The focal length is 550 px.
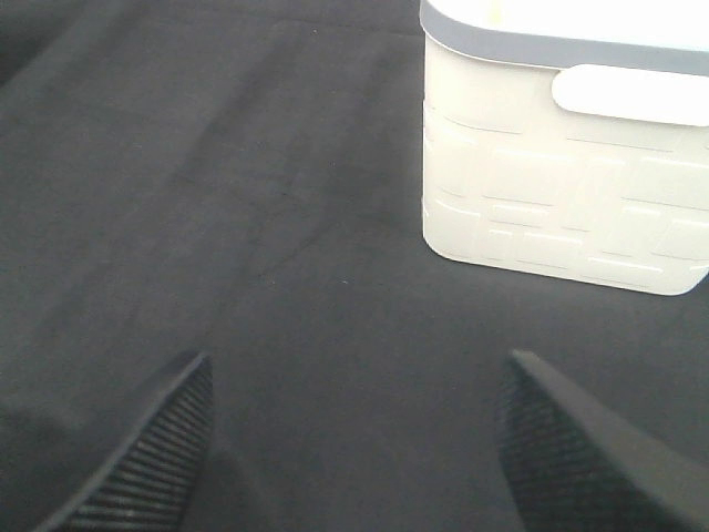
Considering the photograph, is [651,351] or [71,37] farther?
[71,37]

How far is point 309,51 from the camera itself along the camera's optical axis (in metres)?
0.657

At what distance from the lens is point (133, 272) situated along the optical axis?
0.450 metres

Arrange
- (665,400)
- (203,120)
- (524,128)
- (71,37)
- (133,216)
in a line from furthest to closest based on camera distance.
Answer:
1. (71,37)
2. (203,120)
3. (133,216)
4. (665,400)
5. (524,128)

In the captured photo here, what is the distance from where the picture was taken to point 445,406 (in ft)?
1.222

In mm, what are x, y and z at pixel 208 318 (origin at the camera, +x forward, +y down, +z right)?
(419, 54, -110)

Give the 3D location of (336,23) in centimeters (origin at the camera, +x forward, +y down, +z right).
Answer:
(69.7, -27.9, -2.3)

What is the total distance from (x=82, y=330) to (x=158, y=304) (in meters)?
0.056

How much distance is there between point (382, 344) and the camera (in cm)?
40.3

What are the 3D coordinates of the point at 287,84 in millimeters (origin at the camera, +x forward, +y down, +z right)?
(615, -179, -74)

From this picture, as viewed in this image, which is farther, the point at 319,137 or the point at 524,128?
the point at 319,137

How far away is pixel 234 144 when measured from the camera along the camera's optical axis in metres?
0.550

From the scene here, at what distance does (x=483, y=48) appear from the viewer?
283 mm

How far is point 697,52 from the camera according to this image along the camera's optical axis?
0.858ft

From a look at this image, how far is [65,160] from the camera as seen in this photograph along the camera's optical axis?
537 millimetres

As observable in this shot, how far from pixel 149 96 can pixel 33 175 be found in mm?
145

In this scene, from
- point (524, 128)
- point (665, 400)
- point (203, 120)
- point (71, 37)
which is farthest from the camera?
point (71, 37)

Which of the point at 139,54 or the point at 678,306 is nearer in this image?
the point at 678,306

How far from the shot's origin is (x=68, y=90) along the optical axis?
610 mm

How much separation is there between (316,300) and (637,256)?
0.769ft

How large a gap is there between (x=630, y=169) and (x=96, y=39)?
62.3 cm

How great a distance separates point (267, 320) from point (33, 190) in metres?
0.269

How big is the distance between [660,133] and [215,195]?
0.355m
